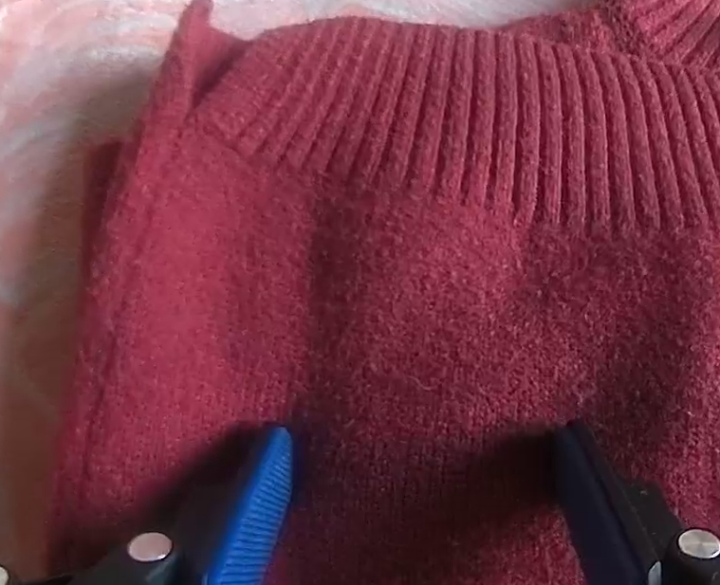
<question>Is point (255, 444) at less than 2.5 in from the camera? Write 1 for yes and 0 for no.</question>
<answer>0</answer>
<question>Can you tell if point (517, 465) is closer to the camera than point (381, 39)? Write 1 for yes and 0 for no.</question>
<answer>1</answer>
<question>Say the depth of point (320, 388). (Unit: inches)</question>
<answer>Approx. 4.6 in.</answer>
<question>What's the z-distance of point (525, 368) from the camera in inches?</question>
<answer>Approx. 4.5 in.</answer>
<question>Find the distance between point (674, 211) and the camera. (Unit: inches)</question>
<answer>Approx. 4.9 in.</answer>
<question>So how far away from us is point (526, 374) in this picture in inches?</question>
<answer>Approx. 4.5 in.</answer>
<question>I need the actual distance from point (674, 211) to point (320, 388), not the on-screen one. (Unit: inches)</question>
<answer>Approx. 3.7 in.</answer>
